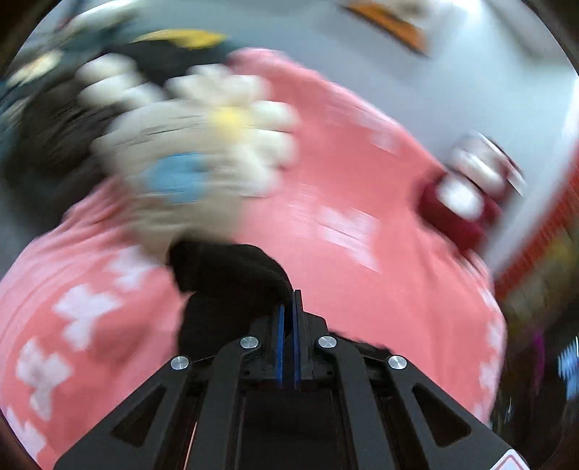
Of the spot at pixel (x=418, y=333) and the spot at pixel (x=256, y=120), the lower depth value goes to the spot at pixel (x=418, y=333).
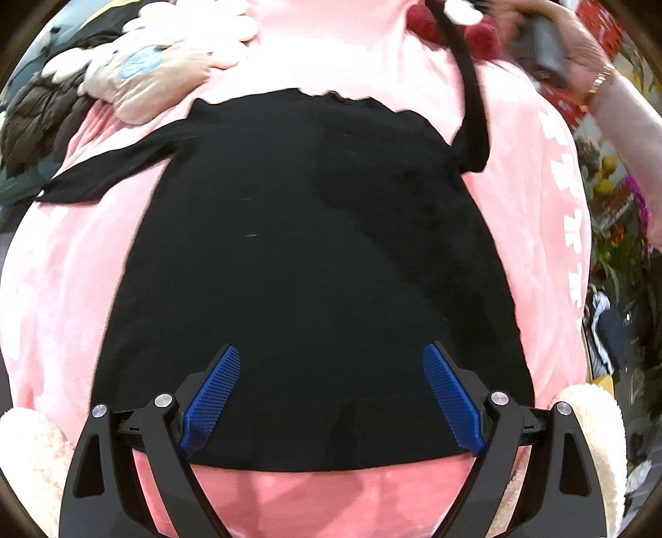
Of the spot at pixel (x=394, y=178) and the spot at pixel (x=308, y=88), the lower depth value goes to the spot at pixel (x=394, y=178).
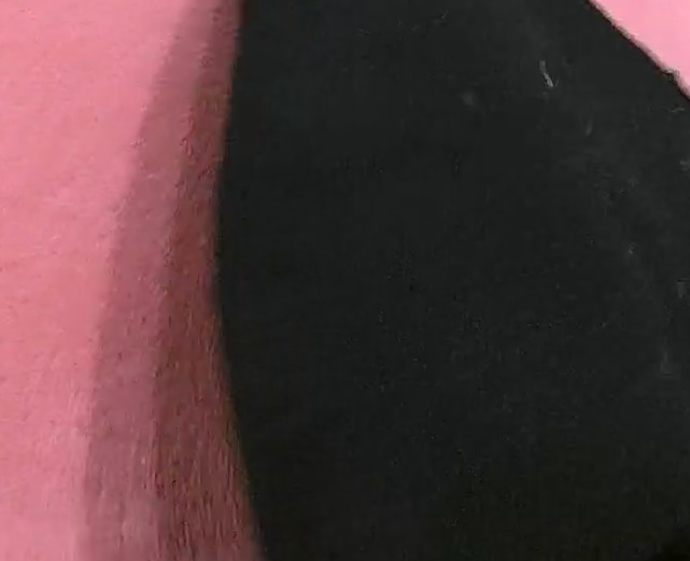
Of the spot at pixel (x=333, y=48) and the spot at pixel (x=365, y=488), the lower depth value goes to the spot at pixel (x=365, y=488).
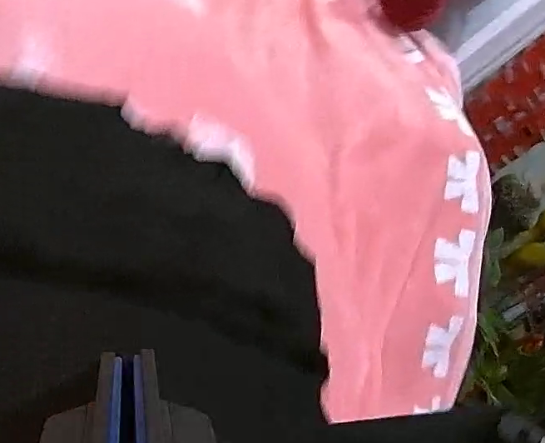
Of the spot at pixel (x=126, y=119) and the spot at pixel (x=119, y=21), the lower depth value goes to the spot at pixel (x=126, y=119).
